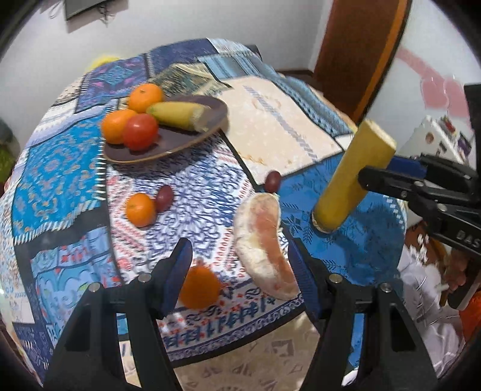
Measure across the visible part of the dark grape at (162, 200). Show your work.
Physical span ≈ 3.0 cm
Opposite edges: (157, 212), (170, 186)
Apparent span = √((170 − 157)² + (212 − 186)²) = 29 px
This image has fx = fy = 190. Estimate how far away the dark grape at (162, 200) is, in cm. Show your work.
Distance = focal length × physical span / apparent span = 190 × 3.0 / 29 = 19.7 cm
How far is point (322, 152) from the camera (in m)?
0.251
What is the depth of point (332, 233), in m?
0.185
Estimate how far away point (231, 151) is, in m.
0.230
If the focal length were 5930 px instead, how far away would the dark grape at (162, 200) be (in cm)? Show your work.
Distance = focal length × physical span / apparent span = 5930 × 3.0 / 29 = 613.4 cm
